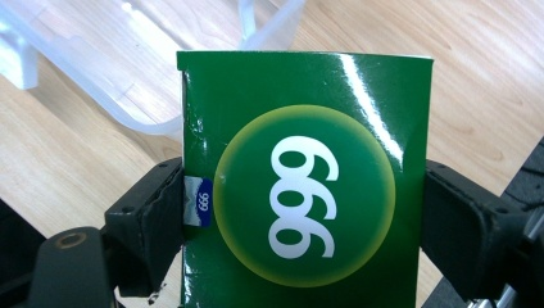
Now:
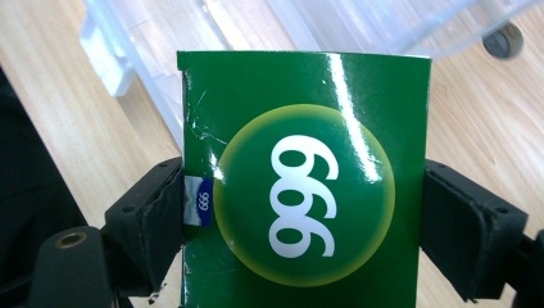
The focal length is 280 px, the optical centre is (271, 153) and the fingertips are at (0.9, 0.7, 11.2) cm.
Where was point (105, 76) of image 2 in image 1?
[6, 70]
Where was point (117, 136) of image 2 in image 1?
[54, 141]
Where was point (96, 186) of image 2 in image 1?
[49, 201]
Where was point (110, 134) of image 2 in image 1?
[46, 140]
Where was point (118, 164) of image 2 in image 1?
[65, 170]
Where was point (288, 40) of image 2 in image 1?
out of view
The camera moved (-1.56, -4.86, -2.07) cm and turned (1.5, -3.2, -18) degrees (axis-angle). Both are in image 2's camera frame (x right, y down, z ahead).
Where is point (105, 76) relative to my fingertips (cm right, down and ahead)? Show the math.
Same point in image 1: (6, 70)
Lens distortion: small
Corrected for the turn = (6, 70) rotated by (-1.5, 3.2, 18) degrees = (71, 10)
Shift in y = 10 - 76 = -66 px
Pixels from centre = 10 - 153 = -143 px
Depth = (focal length × move down - pixels from centre × move ahead) / shift = (280 × (-4.86) - (-143) × (-2.07)) / (-66) = (-1360.8 - 296.01) / (-66) = -1656.81 / (-66) = 25.1 cm
Right of the camera ≈ -15.0 cm
Down from the camera ≈ -7.0 cm
Offset = (right, down, depth) - fingertips = (-15.0, -7.0, 25.1) - (0.9, 0.7, 11.2) = (-15.9, -7.7, 13.9) cm
Is that point where the fingertips would close? no
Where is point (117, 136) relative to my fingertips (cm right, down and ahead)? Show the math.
Same point in image 1: (54, 141)
Lens distortion: small
Corrected for the turn = (54, 141) rotated by (-1.5, 3.2, 18) degrees = (91, 87)
Shift in y = 87 - 136 = -49 px
Pixels from centre = 87 - 153 = -66 px
Depth = (focal length × move down - pixels from centre × move ahead) / shift = (280 × (-4.86) - (-66) × (-2.07)) / (-49) = (-1360.8 - 136.62) / (-49) = -1497.42 / (-49) = 30.6 cm
Right of the camera ≈ -17.0 cm
Down from the camera ≈ -1.9 cm
Offset = (right, down, depth) - fingertips = (-17.0, -1.9, 30.6) - (0.9, 0.7, 11.2) = (-17.9, -2.6, 19.4) cm
Is that point where the fingertips would close? no
